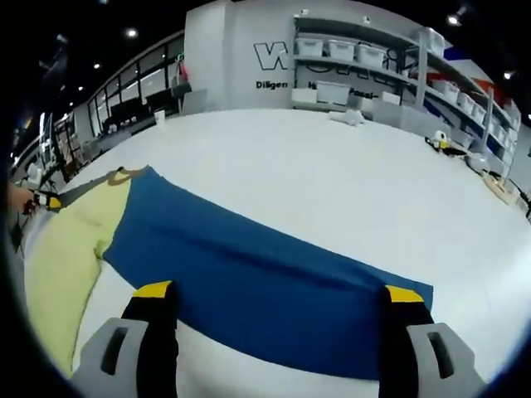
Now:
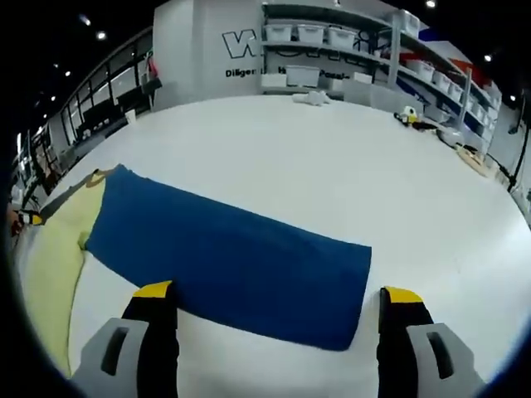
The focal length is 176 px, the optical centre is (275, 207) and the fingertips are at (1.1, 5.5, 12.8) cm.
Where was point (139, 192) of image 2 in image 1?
[165, 198]
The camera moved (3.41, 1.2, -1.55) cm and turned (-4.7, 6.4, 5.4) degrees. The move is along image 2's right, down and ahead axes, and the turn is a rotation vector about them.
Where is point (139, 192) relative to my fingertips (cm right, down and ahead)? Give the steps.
Match in image 1: (165, 198)
Lens distortion: too large to triangulate
Depth by eye: about 19.2 cm
Right of the camera: about -19.0 cm
Down from the camera: about -2.1 cm
Offset = (right, down, depth) - fingertips = (-19.0, -2.1, 19.2) - (1.1, 5.5, 12.8) = (-20.1, -7.6, 6.4) cm
Between the fingers? no
